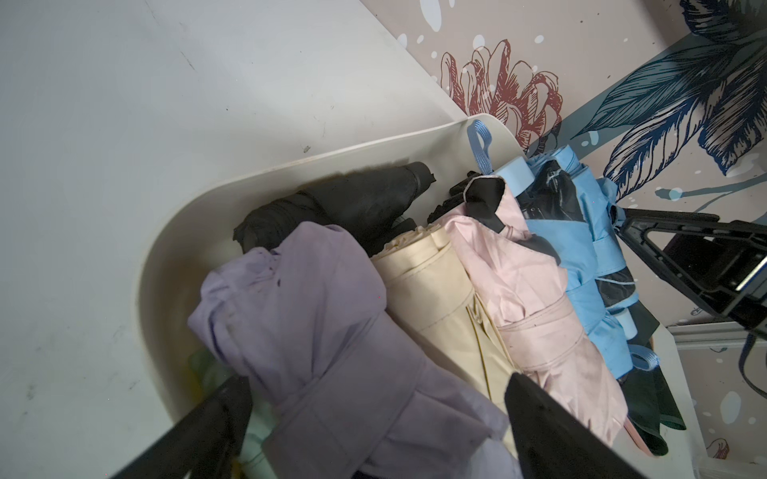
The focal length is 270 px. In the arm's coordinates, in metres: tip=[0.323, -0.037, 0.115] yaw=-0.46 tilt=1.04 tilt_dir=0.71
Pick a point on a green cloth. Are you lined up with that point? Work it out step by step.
Green cloth: pixel (211, 373)
Spot straight below the gripper: (370, 385)
Offset right in the picture ~ -0.048 m
Offset up in the picture ~ 0.003 m
Picture right, in the arm's axes = (cos(yaw), sin(yaw)) = (cos(-0.46), sin(-0.46)) = (0.896, -0.444)
Picture up, in the arm's axes = (-sin(yaw), cos(yaw)) = (0.444, 0.896)
Move = offset right * picture right + offset up * picture up = -0.048 * (0.896, -0.444) + 0.003 * (0.444, 0.896) = (-0.042, 0.024) m
Goal = tip + move = (0.323, -0.037) + (-0.042, 0.024) = (0.281, -0.013) m
Distance to move = sqrt((-0.042)**2 + 0.024**2) = 0.048 m
Lined up (within 0.02 m)? 0.048 >= 0.02, so no
